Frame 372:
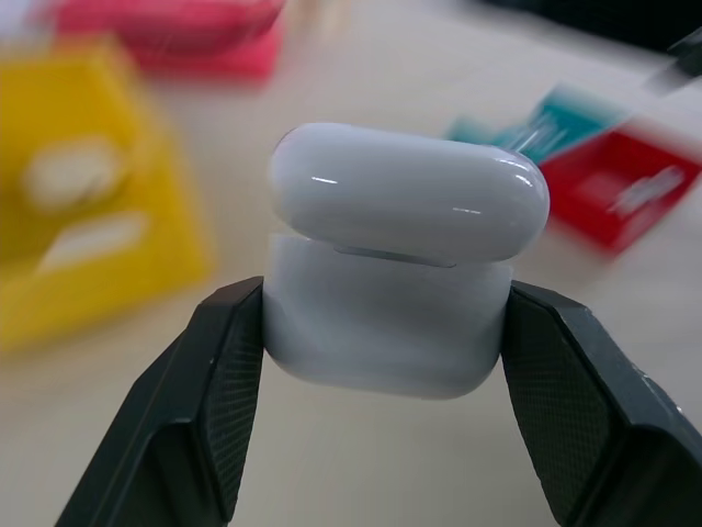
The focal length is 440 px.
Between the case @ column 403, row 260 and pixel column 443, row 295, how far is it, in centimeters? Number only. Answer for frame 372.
1.1
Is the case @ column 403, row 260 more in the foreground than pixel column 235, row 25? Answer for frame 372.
yes
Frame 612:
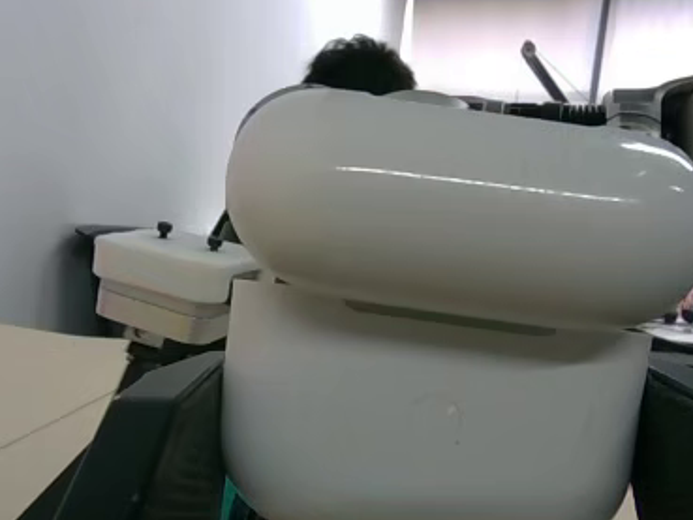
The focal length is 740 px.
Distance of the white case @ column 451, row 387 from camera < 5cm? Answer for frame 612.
no
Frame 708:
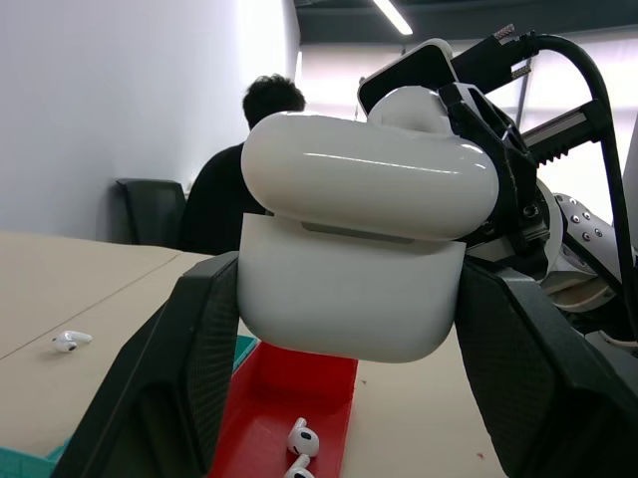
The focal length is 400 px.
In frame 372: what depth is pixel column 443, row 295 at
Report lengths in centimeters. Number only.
8.5
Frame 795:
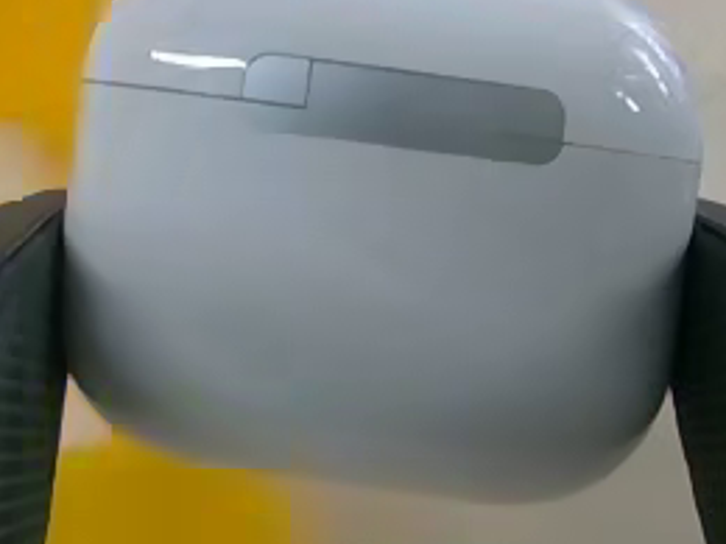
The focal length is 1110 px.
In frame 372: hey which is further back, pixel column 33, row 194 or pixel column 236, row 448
pixel column 33, row 194
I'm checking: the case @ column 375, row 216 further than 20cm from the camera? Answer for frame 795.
no
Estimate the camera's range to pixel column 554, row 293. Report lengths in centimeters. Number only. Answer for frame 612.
7.7
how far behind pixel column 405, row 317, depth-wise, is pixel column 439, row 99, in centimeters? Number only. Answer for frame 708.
4.0
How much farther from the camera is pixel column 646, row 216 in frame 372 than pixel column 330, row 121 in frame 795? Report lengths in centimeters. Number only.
20.1
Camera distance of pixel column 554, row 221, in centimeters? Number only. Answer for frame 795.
8.7
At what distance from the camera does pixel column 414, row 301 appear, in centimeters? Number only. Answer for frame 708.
8.6
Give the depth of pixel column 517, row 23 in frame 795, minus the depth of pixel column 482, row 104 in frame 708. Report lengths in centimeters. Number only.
-4.6
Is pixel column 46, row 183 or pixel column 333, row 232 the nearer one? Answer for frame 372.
pixel column 333, row 232
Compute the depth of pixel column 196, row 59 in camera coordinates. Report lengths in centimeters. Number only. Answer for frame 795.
8.5
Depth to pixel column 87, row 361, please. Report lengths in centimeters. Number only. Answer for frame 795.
9.2
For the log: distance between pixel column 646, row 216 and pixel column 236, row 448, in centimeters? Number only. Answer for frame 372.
31.3
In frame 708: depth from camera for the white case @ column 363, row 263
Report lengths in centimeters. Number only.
8.7
